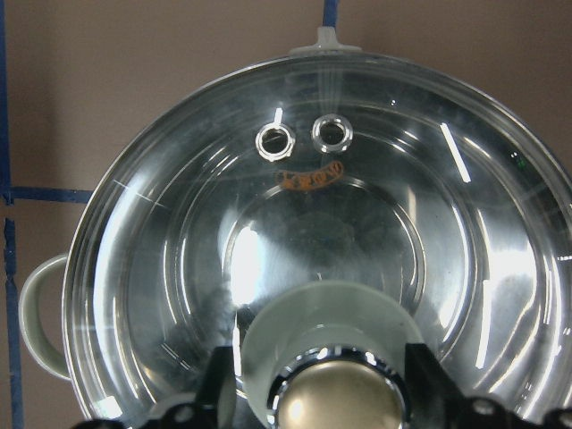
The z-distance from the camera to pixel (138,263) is 7.8 inches.
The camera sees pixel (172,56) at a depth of 11.9 inches.
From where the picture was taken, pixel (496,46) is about 11.5 inches away.
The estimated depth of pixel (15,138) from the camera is 12.5 inches.
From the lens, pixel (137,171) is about 7.1 inches away.
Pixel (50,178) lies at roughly 12.6 inches from the camera.
